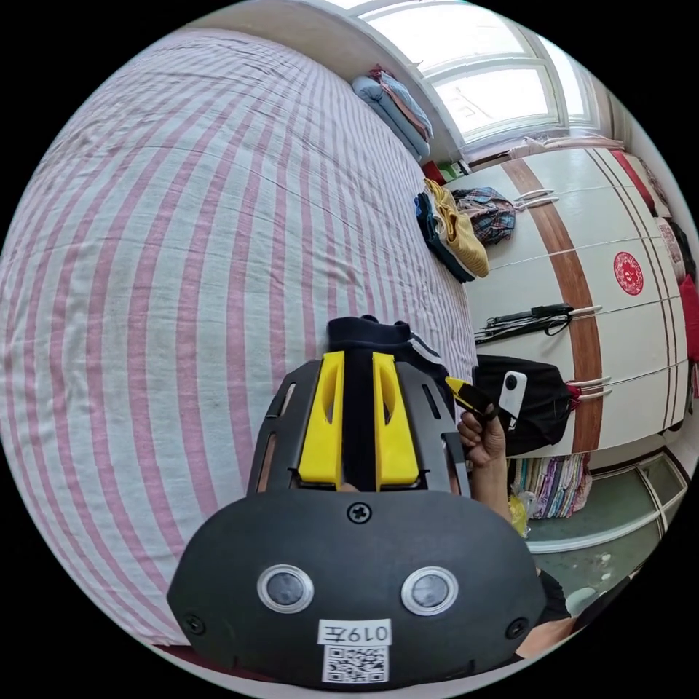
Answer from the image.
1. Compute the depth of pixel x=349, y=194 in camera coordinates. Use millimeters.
319 mm from the camera.
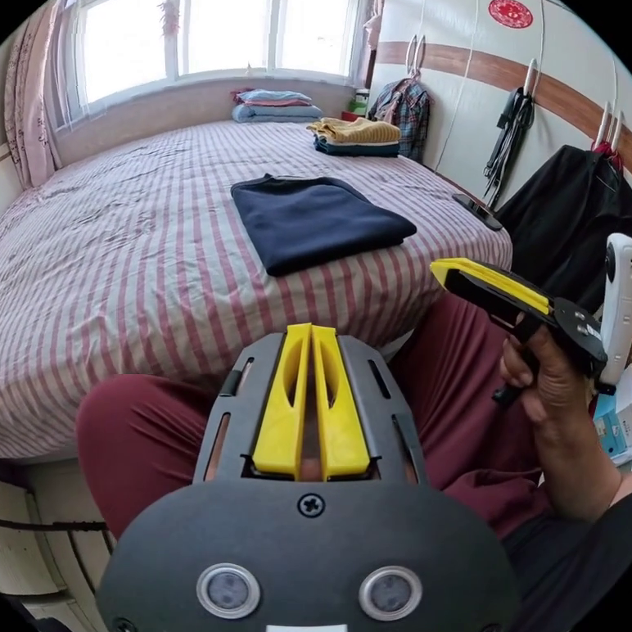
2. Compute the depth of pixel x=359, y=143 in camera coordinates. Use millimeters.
864 mm from the camera.
